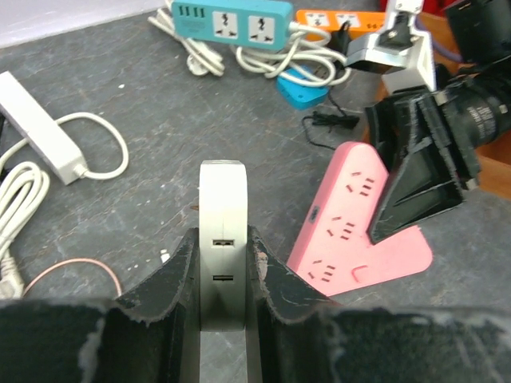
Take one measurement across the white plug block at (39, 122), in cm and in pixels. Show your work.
Actual span ≈ 3.7 cm
Edge pixels: (23, 137), (48, 115)
Span in pixels = sqrt((48 - 23)^2 + (137 - 115)^2) = 33 px
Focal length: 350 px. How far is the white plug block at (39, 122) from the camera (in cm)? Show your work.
Distance = focal length * actual span / span in pixels = 350 * 3.7 / 33 = 39.2 cm
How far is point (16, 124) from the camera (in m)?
0.399
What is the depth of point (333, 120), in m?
0.462
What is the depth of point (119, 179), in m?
0.415
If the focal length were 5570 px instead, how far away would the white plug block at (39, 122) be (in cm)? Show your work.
Distance = focal length * actual span / span in pixels = 5570 * 3.7 / 33 = 624.5 cm
